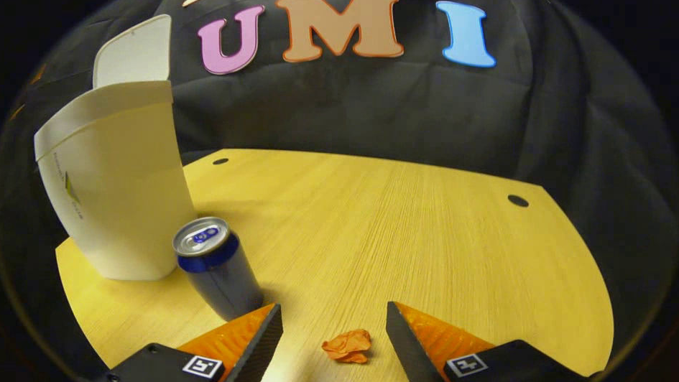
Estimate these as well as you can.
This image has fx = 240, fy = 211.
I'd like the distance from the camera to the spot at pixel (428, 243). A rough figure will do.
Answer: 28cm
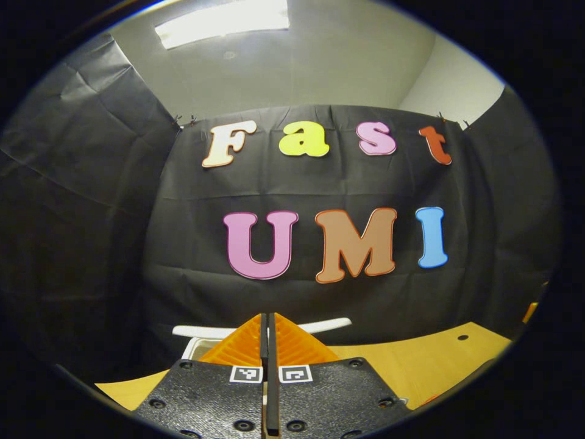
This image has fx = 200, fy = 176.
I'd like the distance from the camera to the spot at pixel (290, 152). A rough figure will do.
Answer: 77cm
